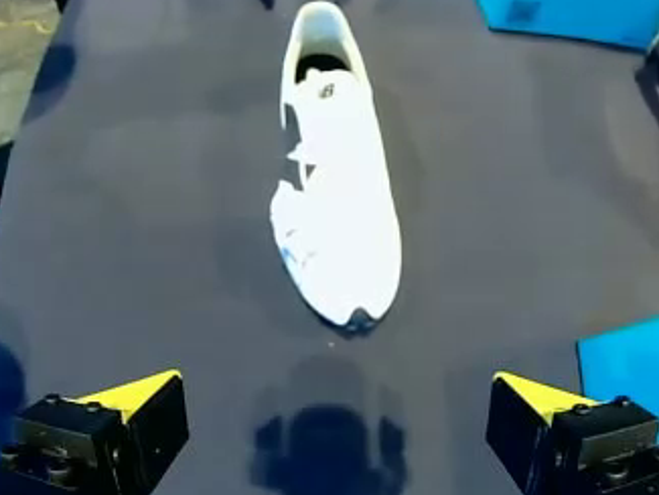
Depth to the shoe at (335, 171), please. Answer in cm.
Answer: The camera is 33 centimetres from the shoe at (335, 171).
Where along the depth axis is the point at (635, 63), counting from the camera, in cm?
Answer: Around 49 centimetres.
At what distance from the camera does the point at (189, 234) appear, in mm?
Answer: It's roughly 406 millimetres from the lens.
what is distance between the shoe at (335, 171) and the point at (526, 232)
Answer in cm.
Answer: Just about 22 centimetres.
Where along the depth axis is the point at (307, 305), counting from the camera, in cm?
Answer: Somewhere near 39 centimetres.
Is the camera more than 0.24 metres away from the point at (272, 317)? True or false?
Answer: True
